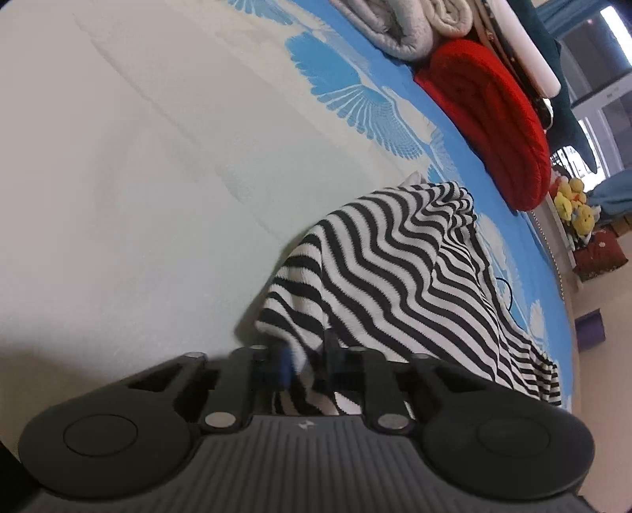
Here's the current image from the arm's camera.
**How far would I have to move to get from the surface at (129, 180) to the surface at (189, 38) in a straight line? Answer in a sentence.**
My estimate is 0.203m.

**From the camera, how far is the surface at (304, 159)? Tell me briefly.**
0.254m from the camera.

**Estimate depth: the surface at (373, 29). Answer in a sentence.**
I'd estimate 0.585m.

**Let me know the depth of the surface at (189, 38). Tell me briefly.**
Around 0.224m.

